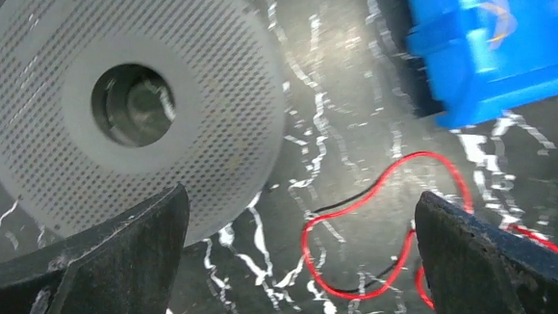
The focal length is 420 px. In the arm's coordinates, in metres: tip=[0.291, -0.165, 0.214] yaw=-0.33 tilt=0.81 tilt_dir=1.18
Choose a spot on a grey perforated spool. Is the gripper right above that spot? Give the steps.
Grey perforated spool: at (131, 104)
Where the gripper would land: (284, 151)
Gap right in the picture: about -0.121 m
Gap up in the picture: about 0.037 m
Picture right, in the arm's axes = (cos(yaw), sin(yaw)) = (cos(-0.33), sin(-0.33)) = (0.946, -0.324)
Picture up, in the arm's axes = (-sin(yaw), cos(yaw)) = (0.324, 0.946)
Move = gap right * picture right + gap up * picture up = -0.121 * (0.946, -0.324) + 0.037 * (0.324, 0.946) = (-0.102, 0.074) m
New position = tip + move = (0.291, -0.165) + (-0.102, 0.074) = (0.189, -0.091) m
Length of the move = sqrt((-0.102)^2 + 0.074^2) = 0.126 m
Lined up (within 0.02 m)? 0.126 >= 0.02, so no
